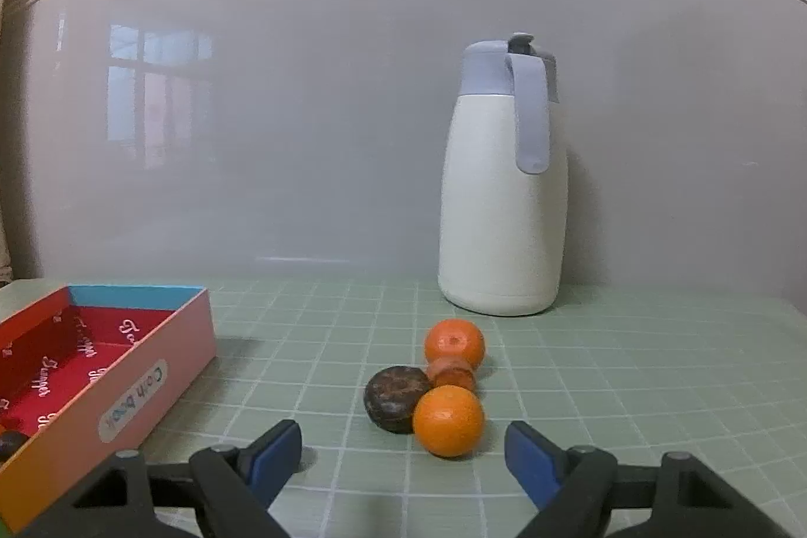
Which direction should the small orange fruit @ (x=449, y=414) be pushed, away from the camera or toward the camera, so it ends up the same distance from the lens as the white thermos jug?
away from the camera
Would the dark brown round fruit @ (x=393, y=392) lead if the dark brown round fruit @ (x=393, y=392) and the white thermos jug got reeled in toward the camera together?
yes
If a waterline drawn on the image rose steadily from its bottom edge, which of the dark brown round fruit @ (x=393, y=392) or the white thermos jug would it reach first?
the dark brown round fruit
